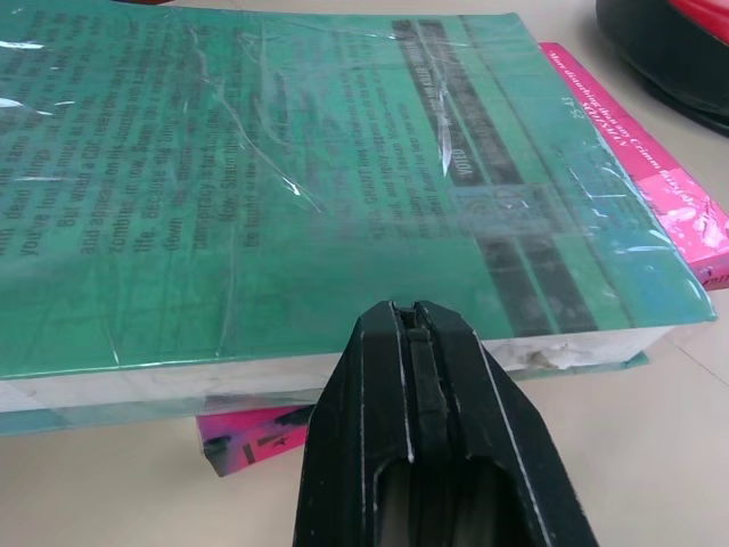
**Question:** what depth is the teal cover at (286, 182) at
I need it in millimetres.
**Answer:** About 128 millimetres.

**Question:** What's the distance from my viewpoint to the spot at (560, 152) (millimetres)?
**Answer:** The spot at (560, 152) sits about 150 millimetres away.

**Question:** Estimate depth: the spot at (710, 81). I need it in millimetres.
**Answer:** Its depth is about 239 millimetres.

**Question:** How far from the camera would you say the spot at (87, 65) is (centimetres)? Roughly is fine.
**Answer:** That's 15 centimetres.

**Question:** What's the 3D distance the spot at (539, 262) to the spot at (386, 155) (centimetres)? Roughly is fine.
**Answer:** About 6 centimetres, straight-line.

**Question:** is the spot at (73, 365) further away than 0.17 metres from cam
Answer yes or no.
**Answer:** no

